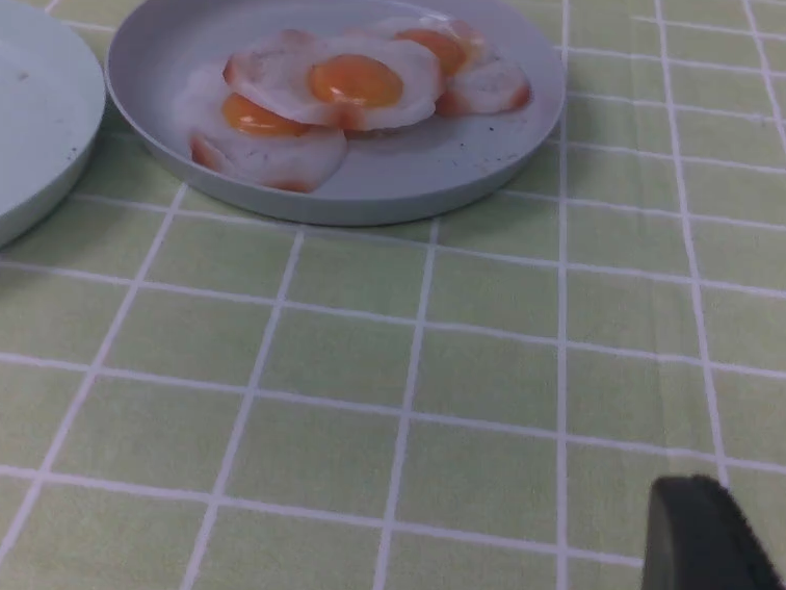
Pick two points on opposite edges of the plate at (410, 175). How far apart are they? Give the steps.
Actual span: about 18.6 cm
Opposite edges: (110, 91), (564, 91)
Span in pixels = 564 - 110 = 454 px
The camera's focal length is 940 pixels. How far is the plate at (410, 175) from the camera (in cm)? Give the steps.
Depth = focal length * actual span / span in pixels = 940 * 18.6 / 454 = 38.5 cm
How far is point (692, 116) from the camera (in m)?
0.417
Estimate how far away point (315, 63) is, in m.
0.389
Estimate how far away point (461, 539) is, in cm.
25.5
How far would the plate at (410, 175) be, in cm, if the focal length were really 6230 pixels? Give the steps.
Depth = focal length * actual span / span in pixels = 6230 * 18.6 / 454 = 255.2 cm
